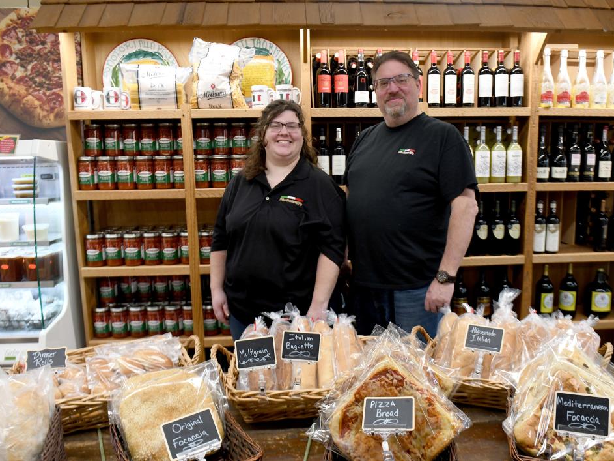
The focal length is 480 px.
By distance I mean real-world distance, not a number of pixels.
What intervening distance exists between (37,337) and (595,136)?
3.59 meters

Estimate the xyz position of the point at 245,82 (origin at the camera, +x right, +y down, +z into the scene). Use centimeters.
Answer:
(-35, -84, 274)

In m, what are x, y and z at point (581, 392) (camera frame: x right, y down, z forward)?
(0.55, 0.32, 0.96)

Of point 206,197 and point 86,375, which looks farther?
point 206,197

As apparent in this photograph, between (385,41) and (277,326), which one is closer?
(277,326)

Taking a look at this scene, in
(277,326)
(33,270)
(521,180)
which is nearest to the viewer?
(277,326)

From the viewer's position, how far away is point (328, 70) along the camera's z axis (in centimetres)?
276

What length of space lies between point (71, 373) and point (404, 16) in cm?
223

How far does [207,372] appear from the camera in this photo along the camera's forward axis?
1.08 metres

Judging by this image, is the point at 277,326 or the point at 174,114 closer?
the point at 277,326

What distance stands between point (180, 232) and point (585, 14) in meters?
2.51

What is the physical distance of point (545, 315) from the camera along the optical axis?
1.52 m

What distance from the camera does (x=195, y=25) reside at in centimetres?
245

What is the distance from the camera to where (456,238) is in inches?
74.4

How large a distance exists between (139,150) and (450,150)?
1739mm

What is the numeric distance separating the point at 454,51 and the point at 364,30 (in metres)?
0.58

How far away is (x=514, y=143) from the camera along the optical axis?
9.28 feet

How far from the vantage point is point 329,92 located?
9.05ft

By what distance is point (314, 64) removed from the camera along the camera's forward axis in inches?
112

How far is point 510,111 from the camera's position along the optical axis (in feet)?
9.02

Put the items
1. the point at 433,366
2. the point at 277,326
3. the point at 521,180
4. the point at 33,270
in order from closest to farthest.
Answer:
1. the point at 433,366
2. the point at 277,326
3. the point at 33,270
4. the point at 521,180

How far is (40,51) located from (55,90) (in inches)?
9.9

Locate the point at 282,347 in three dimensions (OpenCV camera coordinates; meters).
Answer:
(-0.06, 0.29, 1.21)
